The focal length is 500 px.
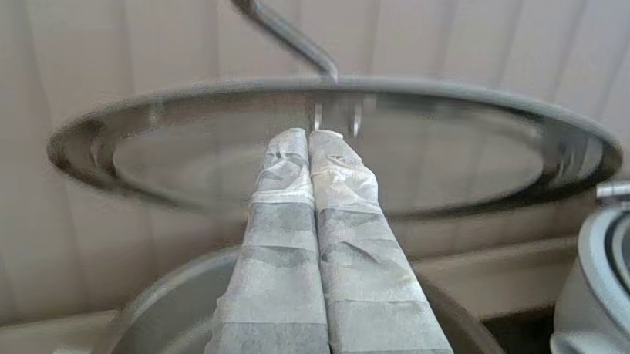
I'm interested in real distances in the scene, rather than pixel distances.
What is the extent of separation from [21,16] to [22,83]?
5.7 centimetres

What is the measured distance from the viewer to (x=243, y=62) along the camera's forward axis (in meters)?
0.448

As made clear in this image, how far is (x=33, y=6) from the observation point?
0.368 metres

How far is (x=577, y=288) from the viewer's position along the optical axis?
504 millimetres

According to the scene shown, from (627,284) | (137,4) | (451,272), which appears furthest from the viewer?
(451,272)

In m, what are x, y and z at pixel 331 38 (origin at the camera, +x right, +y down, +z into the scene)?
(0.013, -0.125, 0.460)

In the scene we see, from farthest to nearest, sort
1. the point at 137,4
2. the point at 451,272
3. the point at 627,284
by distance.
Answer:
the point at 451,272
the point at 627,284
the point at 137,4

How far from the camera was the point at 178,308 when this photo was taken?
1.474ft

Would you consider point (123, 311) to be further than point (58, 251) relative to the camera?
No

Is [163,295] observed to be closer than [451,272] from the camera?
Yes

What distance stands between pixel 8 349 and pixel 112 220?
16.8 cm

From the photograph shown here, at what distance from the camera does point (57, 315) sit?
524 millimetres

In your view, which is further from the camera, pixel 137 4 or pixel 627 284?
pixel 627 284

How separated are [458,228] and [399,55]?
246 mm

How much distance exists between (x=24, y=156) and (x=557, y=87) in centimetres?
53.5

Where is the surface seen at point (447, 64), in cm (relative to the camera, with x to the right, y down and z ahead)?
(12.7, -11.0, 50.6)

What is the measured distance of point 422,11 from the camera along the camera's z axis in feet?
1.535

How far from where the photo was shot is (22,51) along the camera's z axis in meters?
0.383

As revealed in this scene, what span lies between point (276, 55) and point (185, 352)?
0.935ft

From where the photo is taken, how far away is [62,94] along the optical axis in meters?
0.418

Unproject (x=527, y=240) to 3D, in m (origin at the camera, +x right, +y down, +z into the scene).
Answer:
(0.267, 0.080, 0.670)

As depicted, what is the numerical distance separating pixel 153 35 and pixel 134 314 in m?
0.232

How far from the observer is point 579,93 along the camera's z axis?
0.570m
